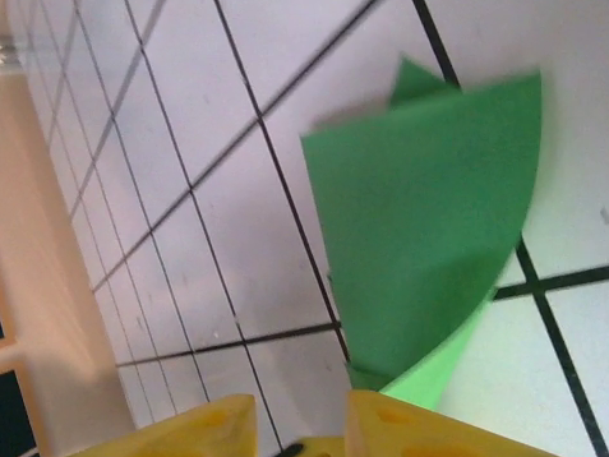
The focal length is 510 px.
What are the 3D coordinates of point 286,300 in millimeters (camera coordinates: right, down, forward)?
(-9, 36, 253)

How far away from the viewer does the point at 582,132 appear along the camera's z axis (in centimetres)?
12.2

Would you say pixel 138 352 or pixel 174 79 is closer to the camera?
pixel 174 79

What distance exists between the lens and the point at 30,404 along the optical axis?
63.3 cm

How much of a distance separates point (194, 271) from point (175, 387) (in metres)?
0.160

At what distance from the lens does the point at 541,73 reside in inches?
4.97

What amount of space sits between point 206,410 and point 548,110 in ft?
0.352

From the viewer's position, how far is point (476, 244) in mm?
152

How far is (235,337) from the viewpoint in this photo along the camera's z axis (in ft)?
1.029

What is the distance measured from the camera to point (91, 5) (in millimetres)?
382

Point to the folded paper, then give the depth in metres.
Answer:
(430,216), 0.164 metres

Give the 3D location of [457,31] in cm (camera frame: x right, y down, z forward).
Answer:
(4.3, -5.5, 14.2)

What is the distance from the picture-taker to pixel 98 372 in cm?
68.2

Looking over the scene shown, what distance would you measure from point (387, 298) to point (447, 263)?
3.4cm

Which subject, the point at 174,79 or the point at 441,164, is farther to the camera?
the point at 174,79

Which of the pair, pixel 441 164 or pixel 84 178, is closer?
pixel 441 164

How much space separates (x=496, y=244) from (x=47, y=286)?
676 mm

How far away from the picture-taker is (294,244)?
0.769 feet
